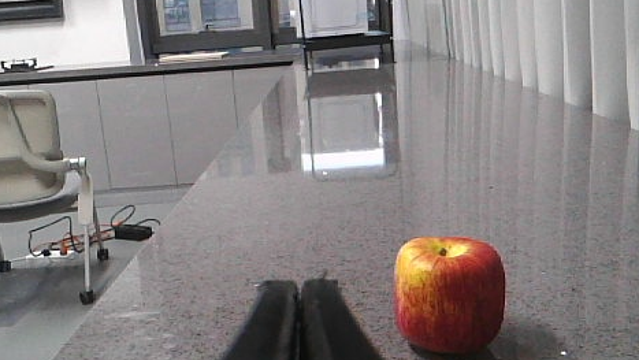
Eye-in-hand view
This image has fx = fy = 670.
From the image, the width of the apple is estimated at 0.06 m.
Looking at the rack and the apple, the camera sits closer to the apple.
